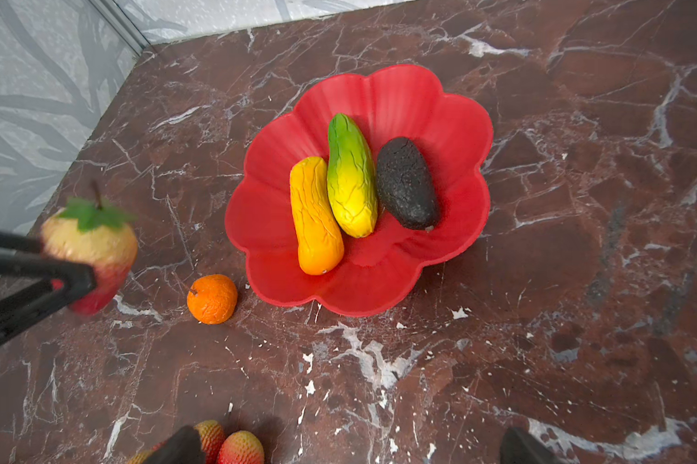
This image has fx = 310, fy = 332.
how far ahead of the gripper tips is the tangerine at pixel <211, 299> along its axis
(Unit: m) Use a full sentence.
Along the tool axis, the tangerine at pixel <211, 299> sits beyond the tool tip by 0.196m.

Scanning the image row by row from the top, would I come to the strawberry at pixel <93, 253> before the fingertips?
Yes.

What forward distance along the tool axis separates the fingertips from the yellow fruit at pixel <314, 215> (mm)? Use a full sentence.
The approach depth from the fingertips to the yellow fruit at pixel <314, 215> is about 216mm.

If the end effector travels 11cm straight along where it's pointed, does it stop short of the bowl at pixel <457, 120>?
yes

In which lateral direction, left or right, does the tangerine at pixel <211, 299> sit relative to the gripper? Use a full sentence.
Compared with the jaws, the tangerine at pixel <211, 299> is off to the left.

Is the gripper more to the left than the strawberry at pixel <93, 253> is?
no

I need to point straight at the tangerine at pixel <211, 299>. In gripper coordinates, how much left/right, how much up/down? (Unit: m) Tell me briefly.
Move 0.130m left and 0.079m down.

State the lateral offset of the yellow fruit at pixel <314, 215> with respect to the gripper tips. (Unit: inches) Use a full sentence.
Compared with the fingertips, the yellow fruit at pixel <314, 215> sits off to the side by 1.1in left.

